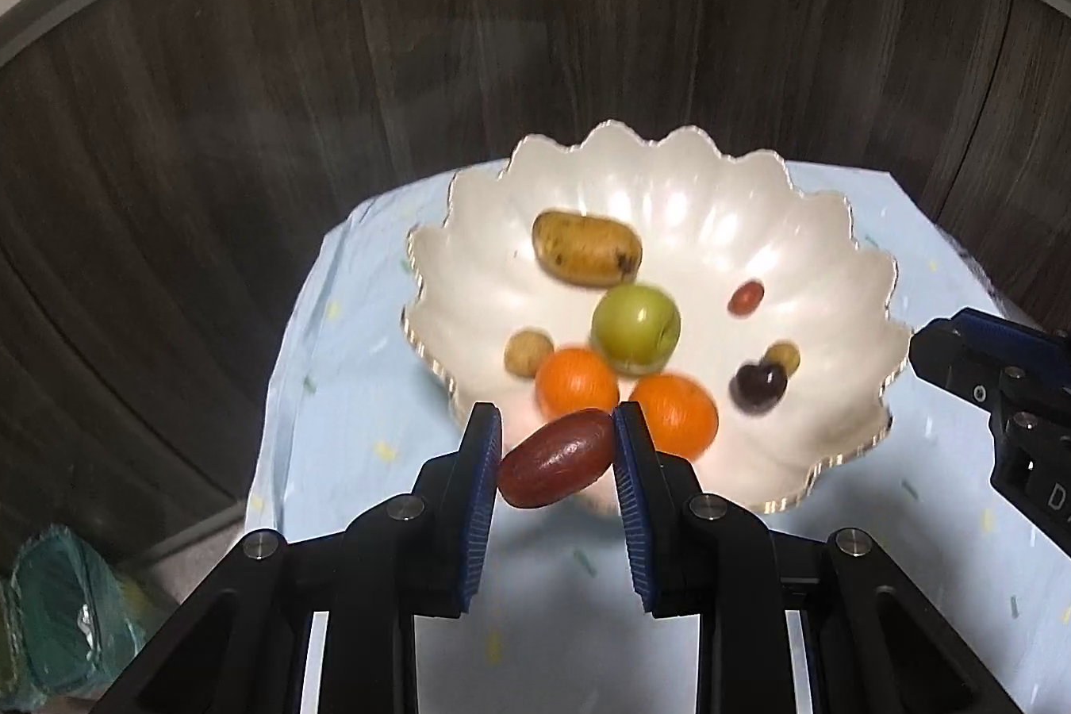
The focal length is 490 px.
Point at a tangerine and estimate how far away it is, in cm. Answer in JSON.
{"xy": [681, 417], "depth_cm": 21.1}
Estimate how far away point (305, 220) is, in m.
0.422
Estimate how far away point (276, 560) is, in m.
0.058
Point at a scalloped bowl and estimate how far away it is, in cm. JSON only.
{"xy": [717, 220], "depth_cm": 34.0}
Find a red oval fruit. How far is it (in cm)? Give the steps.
Pixel: (567, 453)
Opposite edges: (541, 427), (574, 493)
Apparent size = √((574 - 541)² + (493 - 427)²) = 74 px
True size ≈ 1.8 cm
Distance = focal length × true size / apparent size = 490 × 1.8 / 74 = 11.9 cm
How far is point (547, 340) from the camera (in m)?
0.264
